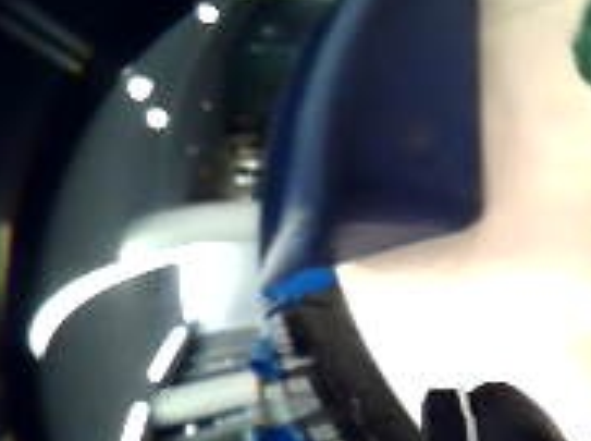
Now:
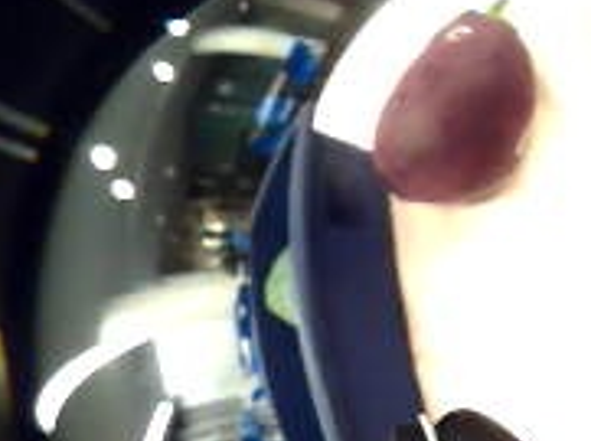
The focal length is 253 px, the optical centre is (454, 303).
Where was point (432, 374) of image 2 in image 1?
[512, 25]
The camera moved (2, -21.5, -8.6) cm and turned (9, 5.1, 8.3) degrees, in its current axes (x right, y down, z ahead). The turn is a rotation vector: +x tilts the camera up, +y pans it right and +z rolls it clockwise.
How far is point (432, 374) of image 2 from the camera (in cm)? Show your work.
In image 1: (512, 25)
Lens distortion: too large to triangulate
Estimated depth ≈ 21.2 cm
